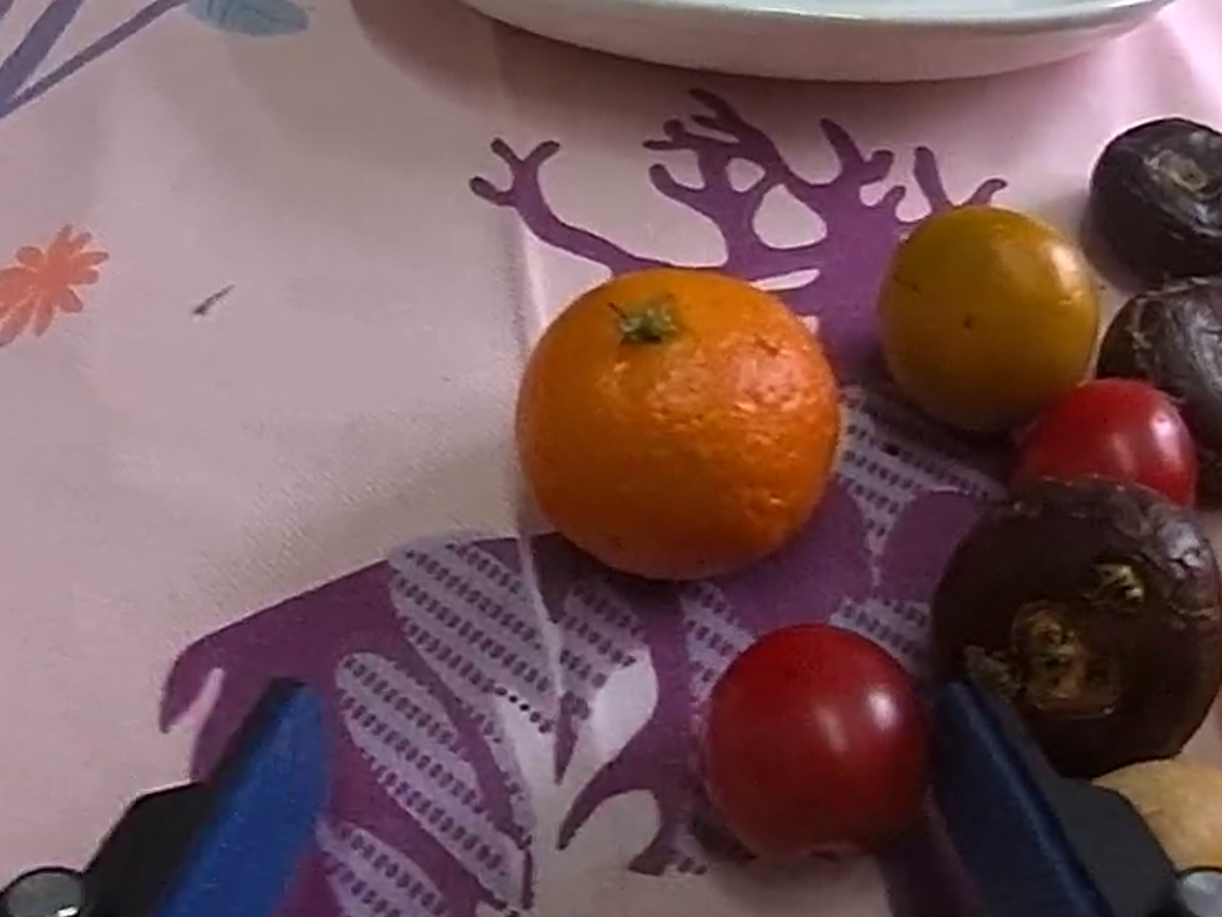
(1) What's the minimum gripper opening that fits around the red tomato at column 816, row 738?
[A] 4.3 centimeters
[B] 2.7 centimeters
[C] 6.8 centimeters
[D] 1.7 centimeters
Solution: [B] 2.7 centimeters
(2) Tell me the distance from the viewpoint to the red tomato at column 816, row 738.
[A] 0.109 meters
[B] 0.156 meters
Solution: [A] 0.109 meters
